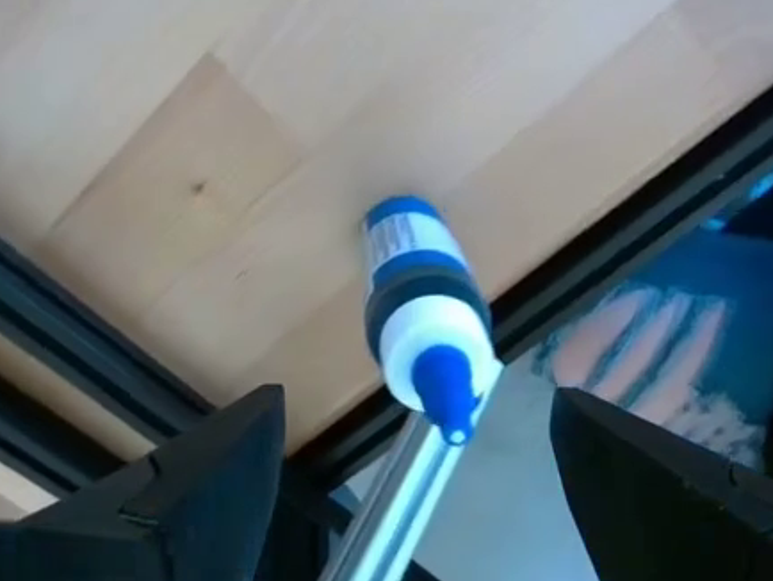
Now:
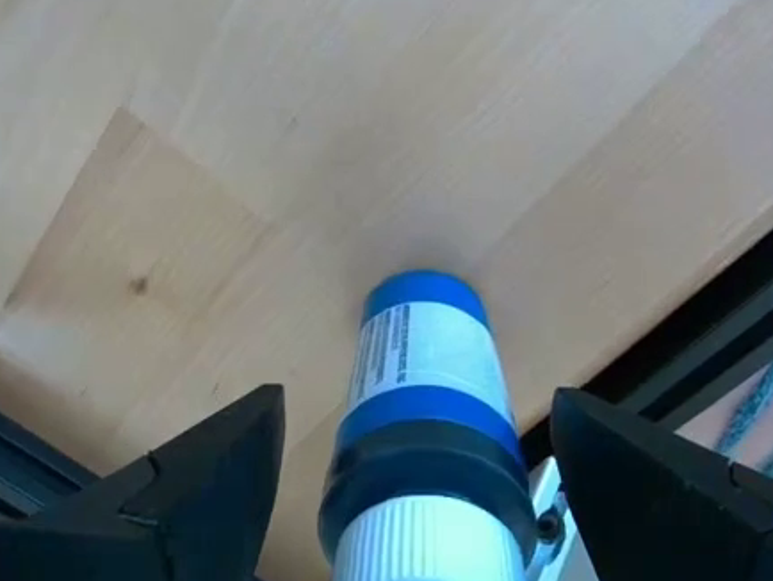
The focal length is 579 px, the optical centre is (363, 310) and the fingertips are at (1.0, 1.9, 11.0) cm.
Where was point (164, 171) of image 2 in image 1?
[233, 107]
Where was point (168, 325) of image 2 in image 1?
[214, 222]
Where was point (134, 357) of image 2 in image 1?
[182, 245]
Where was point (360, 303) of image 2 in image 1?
[363, 217]
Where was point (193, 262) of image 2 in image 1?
[243, 175]
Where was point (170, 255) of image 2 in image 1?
[225, 168]
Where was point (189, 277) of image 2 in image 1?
[237, 186]
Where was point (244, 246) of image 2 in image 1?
[285, 167]
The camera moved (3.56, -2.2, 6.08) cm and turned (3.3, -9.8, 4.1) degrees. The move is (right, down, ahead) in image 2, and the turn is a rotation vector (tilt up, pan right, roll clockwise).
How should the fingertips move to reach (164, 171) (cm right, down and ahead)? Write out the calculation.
Match in image 1: (233, 107)
Lens distortion: small
With the camera's turn undone = (233, 107) rotated by (-3.3, 9.8, -4.1) degrees = (323, 154)
Parallax in x = 323 - 164 = 159 px
Pixels from centre = 323 - 363 = -40 px
Depth = (focal length * move right - pixels from centre * move ahead) / parallax = (579 * 3.56 - (-40) * 6.08) / 159 = (2061.24 - (-243.2)) / 159 = 2304.44 / 159 = 14.5 cm
Right of the camera = (x - centre x) * depth / focal length = (164 - 363) * 14.5 / 579 = -5.0 cm
Down from the camera = (y - centre y) * depth / focal length = (171 - 310) * 14.5 / 579 = -3.5 cm
From the fingertips = (right, down, depth) - fingertips = (-5.0, -3.5, 14.5) - (1.0, 1.9, 11.0) = (-6.0, -5.4, 3.5) cm
If I closed now, would that point be between the fingertips? no
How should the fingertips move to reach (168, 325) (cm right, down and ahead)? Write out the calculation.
Match in image 1: (214, 222)
Lens distortion: small
With the camera's turn undone = (214, 222) rotated by (-3.3, 9.8, -4.1) degrees = (312, 265)
Parallax in x = 312 - 168 = 144 px
Pixels from centre = 312 - 363 = -51 px
Depth = (focal length * move right - pixels from centre * move ahead) / parallax = (579 * 3.56 - (-51) * 6.08) / 144 = (2061.24 - (-310.08)) / 144 = 2371.32 / 144 = 16.5 cm
Right of the camera = (x - centre x) * depth / focal length = (168 - 363) * 16.5 / 579 = -5.6 cm
Down from the camera = (y - centre y) * depth / focal length = (325 - 310) * 16.5 / 579 = 0.4 cm
From the fingertips = (right, down, depth) - fingertips = (-5.6, 0.4, 16.5) - (1.0, 1.9, 11.0) = (-6.6, -1.5, 5.5) cm
If I closed now, would that point be between the fingertips? no
